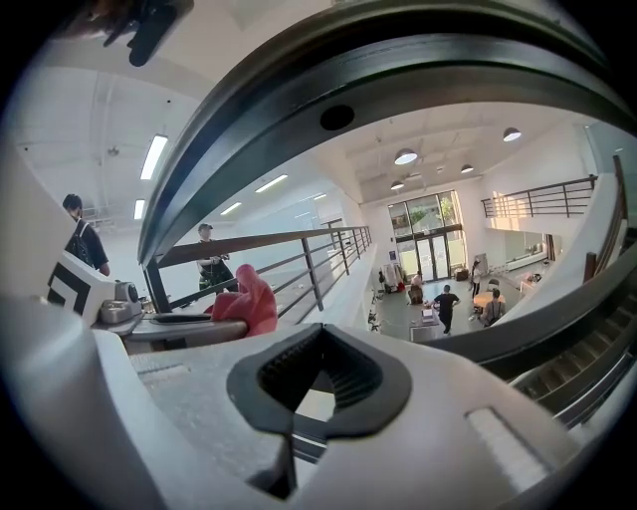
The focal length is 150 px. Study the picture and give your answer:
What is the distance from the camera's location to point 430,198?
580.6cm

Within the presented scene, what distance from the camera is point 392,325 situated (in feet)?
14.206

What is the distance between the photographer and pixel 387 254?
6634 mm

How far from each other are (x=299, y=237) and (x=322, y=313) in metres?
0.790

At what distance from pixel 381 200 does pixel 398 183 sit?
175.5 centimetres

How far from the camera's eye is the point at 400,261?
659.6 cm

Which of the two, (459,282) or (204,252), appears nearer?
(204,252)

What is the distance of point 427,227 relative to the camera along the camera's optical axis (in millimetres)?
6044

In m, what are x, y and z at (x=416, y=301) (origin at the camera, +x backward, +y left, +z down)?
(-4.240, -3.046, 1.699)

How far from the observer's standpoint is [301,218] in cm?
479.7

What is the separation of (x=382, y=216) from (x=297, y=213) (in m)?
4.016

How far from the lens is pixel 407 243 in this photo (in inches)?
253.37

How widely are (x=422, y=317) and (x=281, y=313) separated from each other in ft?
12.887

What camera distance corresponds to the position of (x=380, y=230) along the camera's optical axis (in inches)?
261.25

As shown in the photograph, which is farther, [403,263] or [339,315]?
[403,263]

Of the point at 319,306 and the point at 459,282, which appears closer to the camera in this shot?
the point at 319,306

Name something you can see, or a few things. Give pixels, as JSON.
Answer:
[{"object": "cloth", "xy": [245, 298]}]

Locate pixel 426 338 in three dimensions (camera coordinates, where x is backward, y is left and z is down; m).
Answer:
(-3.215, -2.816, 2.423)
